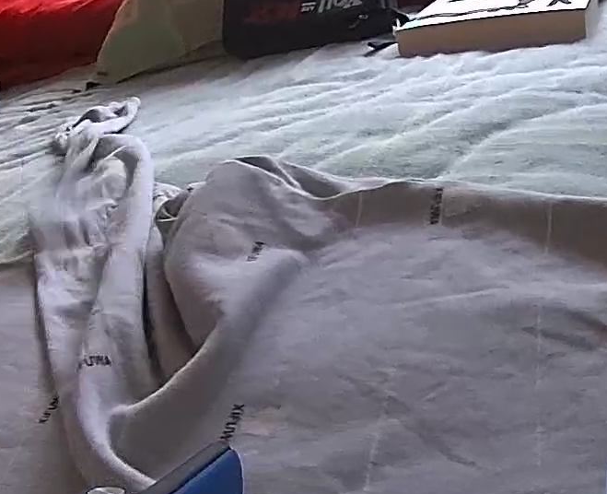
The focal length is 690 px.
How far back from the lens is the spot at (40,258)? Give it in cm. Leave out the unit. 39.1
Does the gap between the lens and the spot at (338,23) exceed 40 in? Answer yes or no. no
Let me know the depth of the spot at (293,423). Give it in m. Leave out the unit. 0.223
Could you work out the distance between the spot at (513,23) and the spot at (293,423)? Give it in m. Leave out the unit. 0.488
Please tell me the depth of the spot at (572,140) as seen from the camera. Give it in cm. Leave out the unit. 35.4
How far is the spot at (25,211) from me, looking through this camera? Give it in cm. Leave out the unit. 49.2
